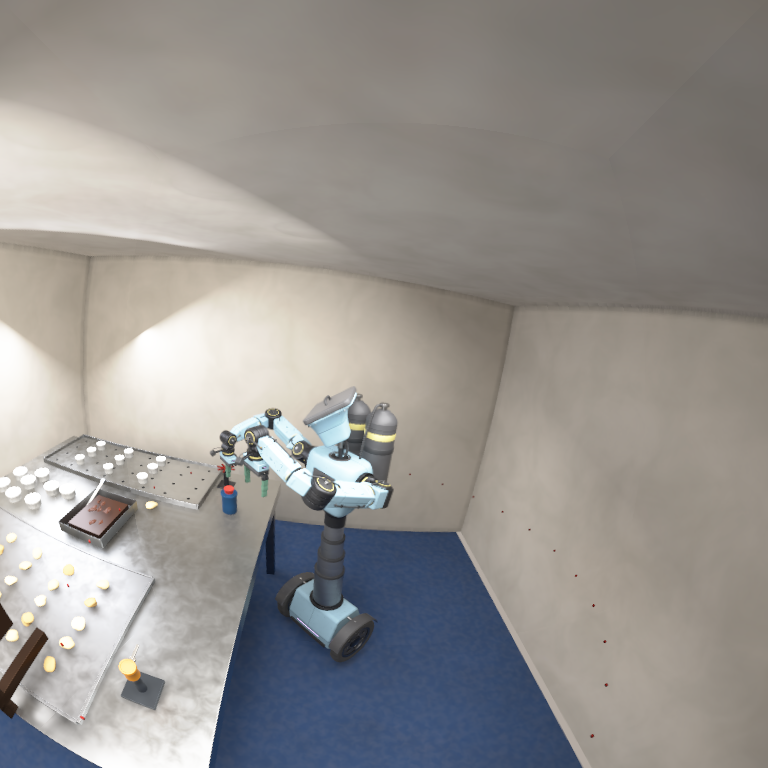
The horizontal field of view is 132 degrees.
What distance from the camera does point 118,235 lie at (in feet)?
4.455

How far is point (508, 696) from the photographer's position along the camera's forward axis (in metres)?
1.248

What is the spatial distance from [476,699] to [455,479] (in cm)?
194.9

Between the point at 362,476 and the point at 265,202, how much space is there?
1.084m

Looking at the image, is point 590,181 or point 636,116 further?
point 590,181

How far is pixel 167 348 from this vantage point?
7.838 feet

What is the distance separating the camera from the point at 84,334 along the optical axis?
7.299 feet

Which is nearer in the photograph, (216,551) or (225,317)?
(216,551)

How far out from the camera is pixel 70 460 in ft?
4.831

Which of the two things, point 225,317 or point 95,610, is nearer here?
point 95,610

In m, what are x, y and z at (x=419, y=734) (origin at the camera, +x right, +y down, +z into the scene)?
(0.183, 1.803, 1.019)

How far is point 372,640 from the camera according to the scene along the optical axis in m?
1.683

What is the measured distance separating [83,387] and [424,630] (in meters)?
3.634

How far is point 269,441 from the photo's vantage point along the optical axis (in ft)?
3.539

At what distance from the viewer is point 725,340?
2.674ft

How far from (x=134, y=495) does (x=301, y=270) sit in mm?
1960

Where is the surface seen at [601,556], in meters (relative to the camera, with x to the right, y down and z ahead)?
(1.138, 0.903, 1.318)

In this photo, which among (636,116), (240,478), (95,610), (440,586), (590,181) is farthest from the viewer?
(440,586)

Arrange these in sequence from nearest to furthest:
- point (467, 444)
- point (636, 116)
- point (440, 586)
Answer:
point (636, 116) < point (440, 586) < point (467, 444)

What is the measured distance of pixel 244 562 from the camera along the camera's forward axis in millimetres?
1257

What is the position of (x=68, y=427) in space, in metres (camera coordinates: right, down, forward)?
(-2.949, 0.407, 2.098)

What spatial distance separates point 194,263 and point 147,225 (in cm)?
118.1

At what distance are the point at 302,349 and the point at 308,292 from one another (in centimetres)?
44.8
